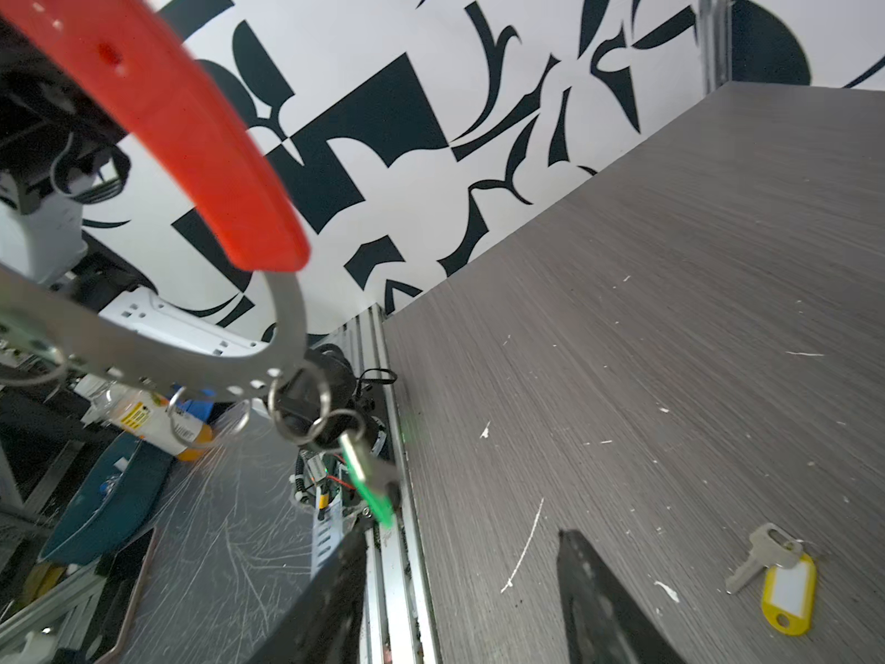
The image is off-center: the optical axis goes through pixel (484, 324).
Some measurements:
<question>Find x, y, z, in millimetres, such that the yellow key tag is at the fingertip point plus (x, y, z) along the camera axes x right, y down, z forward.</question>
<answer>(201, 94, 133)</answer>
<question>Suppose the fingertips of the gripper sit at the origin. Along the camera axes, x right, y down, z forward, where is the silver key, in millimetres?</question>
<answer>(196, 85, 147)</answer>
